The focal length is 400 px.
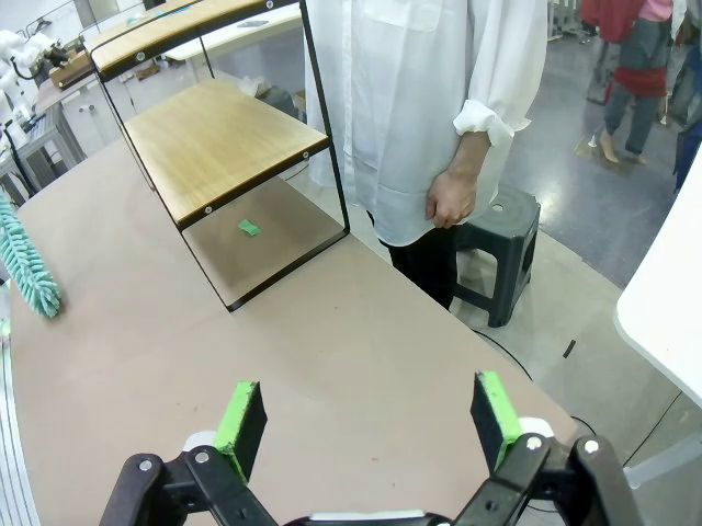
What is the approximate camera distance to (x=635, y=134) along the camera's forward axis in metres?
1.729

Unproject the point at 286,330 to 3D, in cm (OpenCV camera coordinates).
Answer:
(-8.0, 7.1, 47.9)

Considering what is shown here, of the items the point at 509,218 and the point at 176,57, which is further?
the point at 176,57

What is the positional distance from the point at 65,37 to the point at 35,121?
12.208 ft

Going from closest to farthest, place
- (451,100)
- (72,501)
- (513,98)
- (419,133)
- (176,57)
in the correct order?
(72,501) → (513,98) → (451,100) → (419,133) → (176,57)

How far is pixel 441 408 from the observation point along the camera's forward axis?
1.281ft

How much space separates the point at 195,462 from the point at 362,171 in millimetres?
705

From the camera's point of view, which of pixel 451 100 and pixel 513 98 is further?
pixel 451 100

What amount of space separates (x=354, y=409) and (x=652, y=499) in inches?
45.08

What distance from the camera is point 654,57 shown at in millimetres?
1330

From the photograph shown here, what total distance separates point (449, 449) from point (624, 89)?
213.6 centimetres

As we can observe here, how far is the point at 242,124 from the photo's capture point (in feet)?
1.671

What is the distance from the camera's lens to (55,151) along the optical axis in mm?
1975

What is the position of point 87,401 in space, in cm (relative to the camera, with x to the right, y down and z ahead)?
(-36.3, 17.7, 43.8)

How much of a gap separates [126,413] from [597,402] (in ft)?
4.251

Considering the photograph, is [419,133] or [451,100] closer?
[451,100]

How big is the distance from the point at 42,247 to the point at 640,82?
2504mm

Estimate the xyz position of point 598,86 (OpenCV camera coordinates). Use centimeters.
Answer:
(175.0, -132.5, 220.0)

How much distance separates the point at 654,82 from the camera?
4.748 feet

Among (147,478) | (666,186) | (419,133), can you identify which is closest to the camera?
(147,478)

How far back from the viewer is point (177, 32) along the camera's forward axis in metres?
0.273

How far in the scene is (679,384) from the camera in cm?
35.2

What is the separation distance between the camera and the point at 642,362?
1.123 metres
